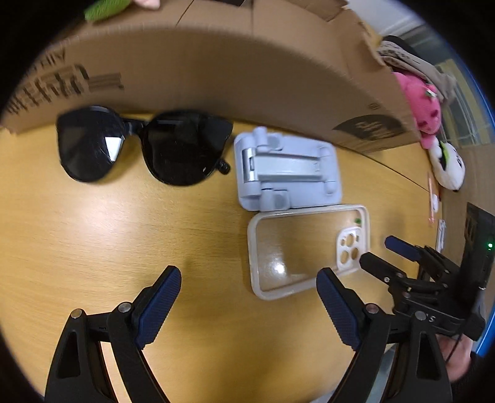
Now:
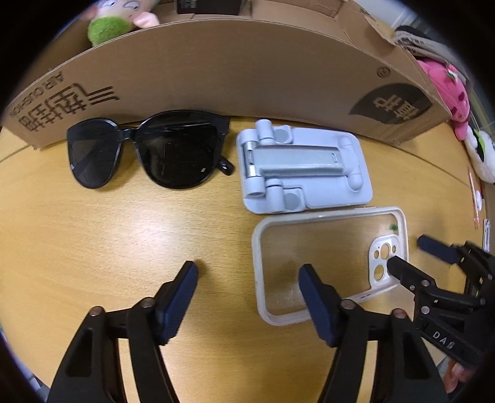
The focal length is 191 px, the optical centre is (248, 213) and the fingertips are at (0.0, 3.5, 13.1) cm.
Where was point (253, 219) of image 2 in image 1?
[246, 215]
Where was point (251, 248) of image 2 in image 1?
[245, 239]
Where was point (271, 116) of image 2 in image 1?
[264, 122]
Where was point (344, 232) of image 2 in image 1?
[318, 224]
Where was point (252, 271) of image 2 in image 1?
[247, 258]
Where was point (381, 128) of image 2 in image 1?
[357, 141]
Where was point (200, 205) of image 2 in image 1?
[199, 201]
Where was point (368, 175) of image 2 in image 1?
[340, 180]
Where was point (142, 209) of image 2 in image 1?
[141, 204]
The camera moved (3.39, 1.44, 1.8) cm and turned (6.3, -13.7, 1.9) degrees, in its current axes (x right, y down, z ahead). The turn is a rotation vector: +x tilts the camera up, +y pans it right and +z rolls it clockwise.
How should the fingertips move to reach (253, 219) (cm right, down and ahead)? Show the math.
Same point in image 1: (246, 215)
Lens distortion: small
Without the rotation = (246, 215) rotated by (-6.3, 13.7, -1.9) degrees = (293, 236)
Shift in x = 293 − 253 = 40 px
Pixels from centre = 293 − 248 = 45 px
Depth = (focal length × move right − pixels from centre × move ahead) ÷ shift = (191 × 3.39 − 45 × 1.8) ÷ 40 = (647.49 − 81) ÷ 40 = 566.49 ÷ 40 = 14.2 cm
Right of the camera = (x − centre x) × depth ÷ focal length = (253 − 248) × 14.2 ÷ 191 = 0.4 cm
Down from the camera = (y − centre y) × depth ÷ focal length = (219 − 213) × 14.2 ÷ 191 = 0.4 cm
From the fingertips = (right, down, depth) − fingertips = (0.4, 0.4, 14.2) − (0.0, 3.5, 13.1) = (0.4, -3.1, 1.1) cm
Between the fingers? no
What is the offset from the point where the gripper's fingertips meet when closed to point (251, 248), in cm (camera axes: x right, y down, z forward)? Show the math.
Same point in image 1: (245, 239)
Lens distortion: small
Without the rotation = (245, 239) rotated by (-6.3, 13.7, -1.9) degrees = (293, 261)
Shift in x = 293 − 251 = 42 px
Pixels from centre = 293 − 248 = 45 px
Depth = (focal length × move right − pixels from centre × move ahead) ÷ shift = (191 × 3.39 − 45 × 1.8) ÷ 42 = (647.49 − 81) ÷ 42 = 566.49 ÷ 42 = 13.5 cm
Right of the camera = (x − centre x) × depth ÷ focal length = (251 − 248) × 13.5 ÷ 191 = 0.2 cm
Down from the camera = (y − centre y) × depth ÷ focal length = (248 − 213) × 13.5 ÷ 191 = 2.5 cm
From the fingertips = (right, down, depth) − fingertips = (0.2, 2.5, 13.5) − (0.0, 3.5, 13.1) = (0.2, -1.0, 0.4) cm
Between the fingers? maybe
